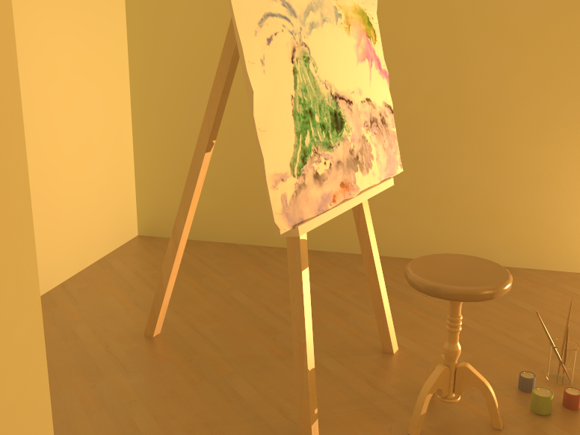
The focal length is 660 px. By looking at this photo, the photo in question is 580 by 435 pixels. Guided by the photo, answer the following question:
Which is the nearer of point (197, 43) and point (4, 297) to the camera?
point (4, 297)

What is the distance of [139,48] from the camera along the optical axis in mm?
4015

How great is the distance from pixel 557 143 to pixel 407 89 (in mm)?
867

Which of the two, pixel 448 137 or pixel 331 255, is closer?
pixel 448 137

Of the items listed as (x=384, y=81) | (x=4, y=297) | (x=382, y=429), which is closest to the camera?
(x=4, y=297)

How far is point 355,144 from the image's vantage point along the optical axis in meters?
2.40

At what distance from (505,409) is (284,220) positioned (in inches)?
44.6

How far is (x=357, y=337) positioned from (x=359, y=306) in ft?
1.11

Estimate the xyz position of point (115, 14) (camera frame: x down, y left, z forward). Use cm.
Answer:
(-118, 101, 386)

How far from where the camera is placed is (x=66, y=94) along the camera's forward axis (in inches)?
136

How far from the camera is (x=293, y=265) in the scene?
2.14 m

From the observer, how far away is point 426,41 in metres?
3.60

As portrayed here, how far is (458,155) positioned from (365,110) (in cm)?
138

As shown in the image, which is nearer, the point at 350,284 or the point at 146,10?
the point at 350,284

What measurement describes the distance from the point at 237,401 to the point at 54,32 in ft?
6.76

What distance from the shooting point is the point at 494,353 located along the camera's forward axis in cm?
279

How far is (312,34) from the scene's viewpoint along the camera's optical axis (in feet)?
7.18

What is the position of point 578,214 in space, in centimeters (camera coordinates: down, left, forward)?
(-2, -160, 364)

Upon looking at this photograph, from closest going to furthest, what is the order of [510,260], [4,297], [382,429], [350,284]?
[4,297] → [382,429] → [350,284] → [510,260]

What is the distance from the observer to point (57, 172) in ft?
11.2

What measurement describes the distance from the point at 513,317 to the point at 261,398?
1372mm

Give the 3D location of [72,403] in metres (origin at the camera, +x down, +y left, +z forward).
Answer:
(0.67, 0.78, 2.41)

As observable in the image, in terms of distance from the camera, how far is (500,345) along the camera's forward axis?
2.86 meters
